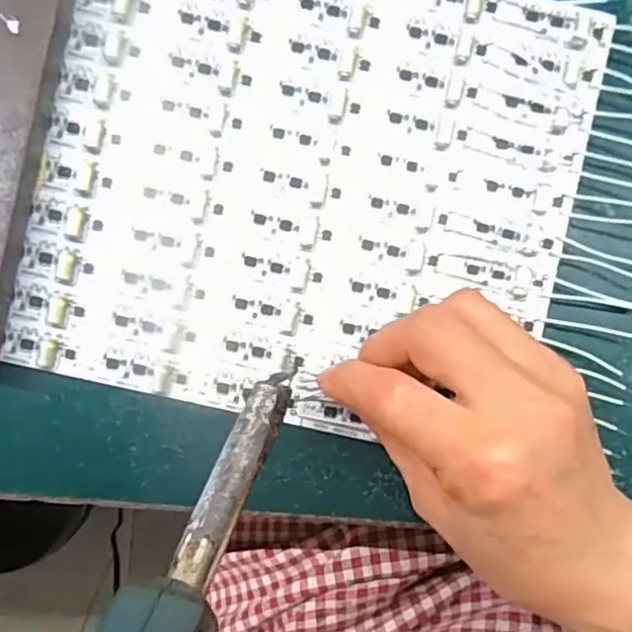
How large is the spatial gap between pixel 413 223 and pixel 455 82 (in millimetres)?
61

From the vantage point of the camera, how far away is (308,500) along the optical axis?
27.1cm

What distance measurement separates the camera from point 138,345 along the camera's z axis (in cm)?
27.0

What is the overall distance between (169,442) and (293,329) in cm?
7.0

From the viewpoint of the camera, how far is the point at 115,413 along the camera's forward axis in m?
0.268

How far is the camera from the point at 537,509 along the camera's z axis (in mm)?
199

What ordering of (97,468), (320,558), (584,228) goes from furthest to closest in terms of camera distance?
(320,558) → (584,228) → (97,468)

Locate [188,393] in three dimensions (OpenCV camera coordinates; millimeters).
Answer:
(-53, 34, 269)

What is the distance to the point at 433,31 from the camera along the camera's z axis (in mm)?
294

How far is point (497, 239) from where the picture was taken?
0.286 metres

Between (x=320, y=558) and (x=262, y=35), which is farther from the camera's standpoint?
(x=320, y=558)

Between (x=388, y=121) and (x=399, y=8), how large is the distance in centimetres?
4.6

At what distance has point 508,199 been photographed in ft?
0.943

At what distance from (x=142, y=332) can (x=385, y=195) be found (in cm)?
11.7

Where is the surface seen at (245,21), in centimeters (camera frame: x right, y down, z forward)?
(-2.9, -11.7, 28.7)

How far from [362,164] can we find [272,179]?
3.8 centimetres

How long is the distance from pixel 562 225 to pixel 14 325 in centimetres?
23.2

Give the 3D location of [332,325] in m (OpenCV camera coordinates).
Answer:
(0.007, 0.006, 0.278)

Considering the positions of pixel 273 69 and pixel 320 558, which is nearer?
pixel 273 69

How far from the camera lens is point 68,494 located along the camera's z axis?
264 mm

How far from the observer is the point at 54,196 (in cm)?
27.4

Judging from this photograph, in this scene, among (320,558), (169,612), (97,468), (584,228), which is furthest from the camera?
(320,558)

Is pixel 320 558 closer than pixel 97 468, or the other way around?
pixel 97 468
